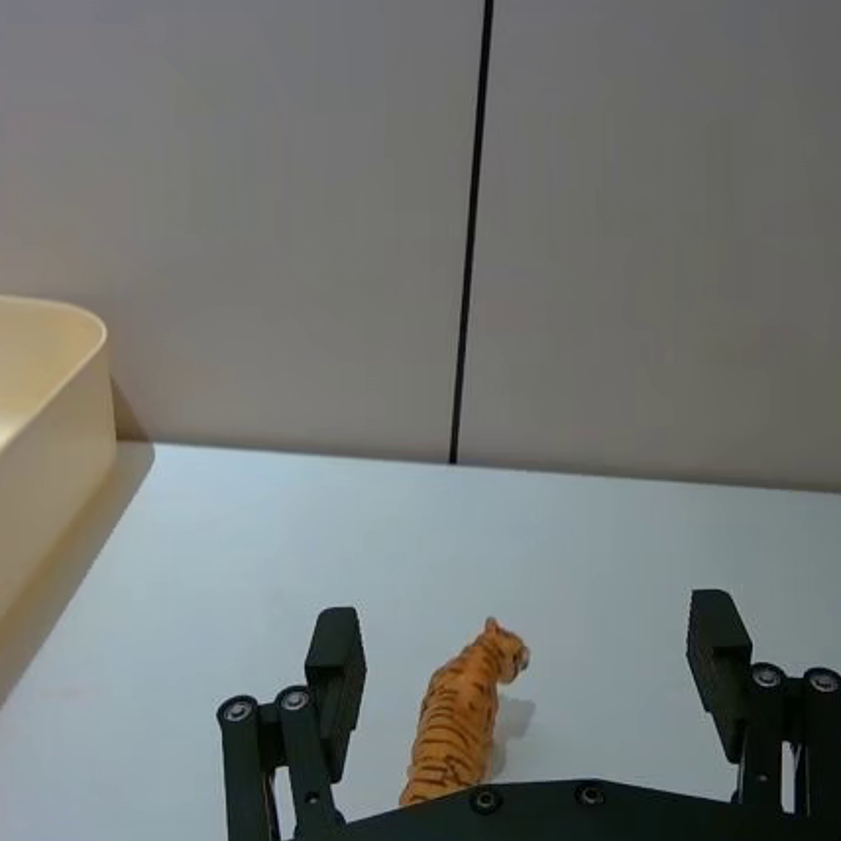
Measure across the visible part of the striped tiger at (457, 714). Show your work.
Physical size ≈ 2.6 cm
Edges: (420, 703), (493, 726)
Apparent size = sqrt((493 - 420)^2 + (726 - 703)^2) = 77 px
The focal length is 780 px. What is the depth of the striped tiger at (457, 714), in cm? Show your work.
Distance from the camera = focal length * physical size / apparent size = 780 * 2.6 / 77 = 26.3 cm
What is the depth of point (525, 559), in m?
0.41
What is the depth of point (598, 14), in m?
0.33
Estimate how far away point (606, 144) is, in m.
0.37
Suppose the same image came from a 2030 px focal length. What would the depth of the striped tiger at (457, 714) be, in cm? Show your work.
Distance from the camera = focal length * physical size / apparent size = 2030 * 2.6 / 77 = 68.5 cm
